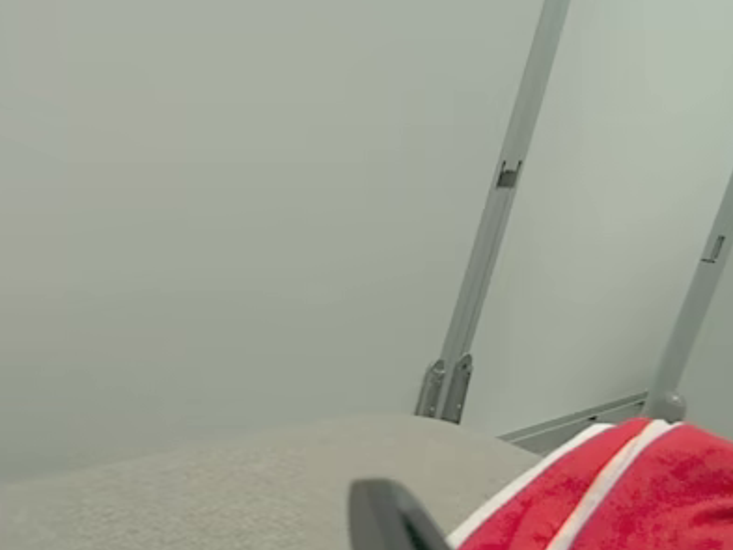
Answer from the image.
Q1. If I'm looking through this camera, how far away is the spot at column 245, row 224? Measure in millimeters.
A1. 929 mm

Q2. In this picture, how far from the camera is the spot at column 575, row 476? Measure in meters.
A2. 0.324 m

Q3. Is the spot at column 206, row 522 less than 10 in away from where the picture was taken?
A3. Nope

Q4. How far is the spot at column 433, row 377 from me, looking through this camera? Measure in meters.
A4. 1.299 m

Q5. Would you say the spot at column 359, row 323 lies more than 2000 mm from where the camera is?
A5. Nope

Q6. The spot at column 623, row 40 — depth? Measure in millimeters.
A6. 1415 mm

